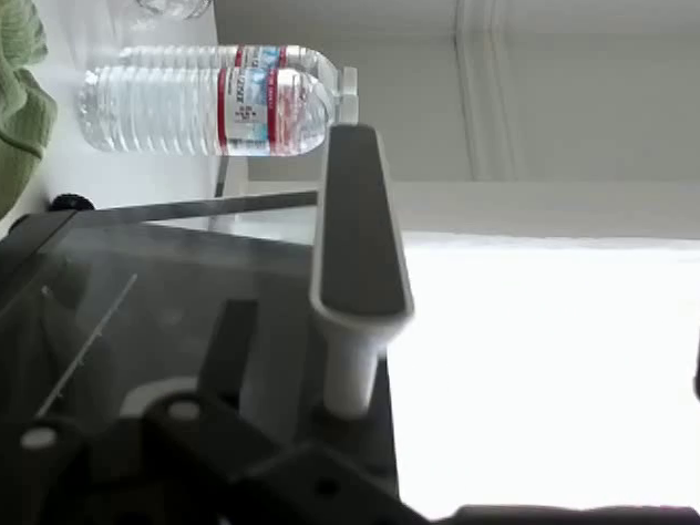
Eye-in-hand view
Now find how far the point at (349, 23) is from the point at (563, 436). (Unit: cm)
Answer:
81.4 cm
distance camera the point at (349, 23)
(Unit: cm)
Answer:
148.8 cm
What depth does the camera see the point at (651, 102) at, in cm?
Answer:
140.0 cm
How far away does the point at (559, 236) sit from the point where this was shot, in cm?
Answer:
119.7 cm
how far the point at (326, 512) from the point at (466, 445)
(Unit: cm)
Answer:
114.5 cm
